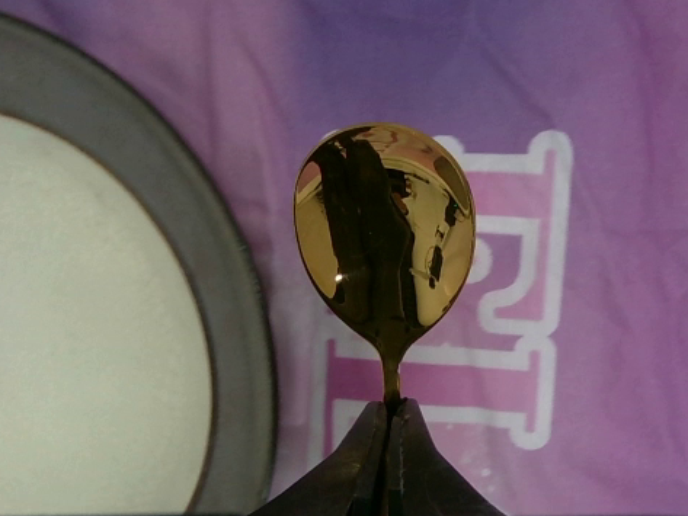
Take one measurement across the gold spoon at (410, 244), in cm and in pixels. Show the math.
Real size ≈ 3.9 cm
Edges: (323, 297), (472, 208)
Size in pixels = √((472 − 323)² + (297 − 208)²) = 174 px
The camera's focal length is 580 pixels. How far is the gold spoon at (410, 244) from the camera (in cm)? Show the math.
Depth = focal length × real size / size in pixels = 580 × 3.9 / 174 = 13.0 cm
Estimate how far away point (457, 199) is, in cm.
12.7
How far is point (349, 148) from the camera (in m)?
0.120
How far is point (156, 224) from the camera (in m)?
0.170
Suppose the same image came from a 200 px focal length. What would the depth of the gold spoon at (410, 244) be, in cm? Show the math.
Depth = focal length × real size / size in pixels = 200 × 3.9 / 174 = 4.5 cm
